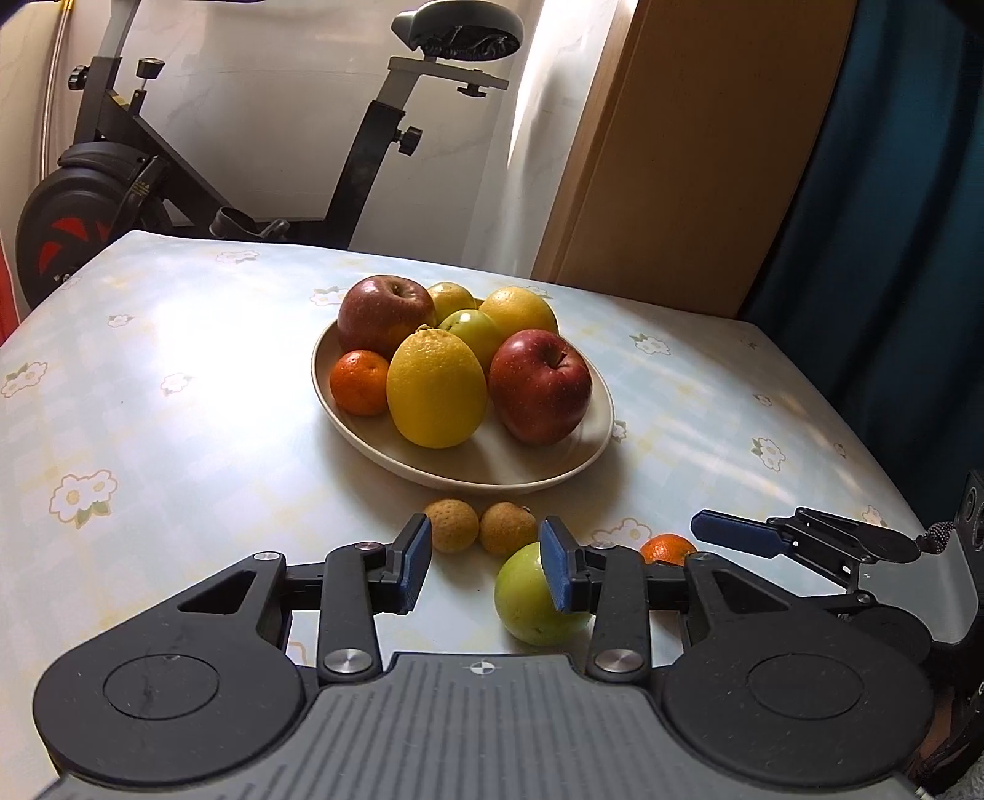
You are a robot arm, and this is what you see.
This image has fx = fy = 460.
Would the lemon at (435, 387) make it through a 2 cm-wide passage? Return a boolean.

False

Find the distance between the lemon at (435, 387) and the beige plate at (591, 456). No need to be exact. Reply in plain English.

Estimated: 10 cm.

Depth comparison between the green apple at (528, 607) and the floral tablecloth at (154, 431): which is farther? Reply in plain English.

the floral tablecloth

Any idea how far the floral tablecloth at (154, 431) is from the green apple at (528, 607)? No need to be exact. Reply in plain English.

It comes to 23 cm.

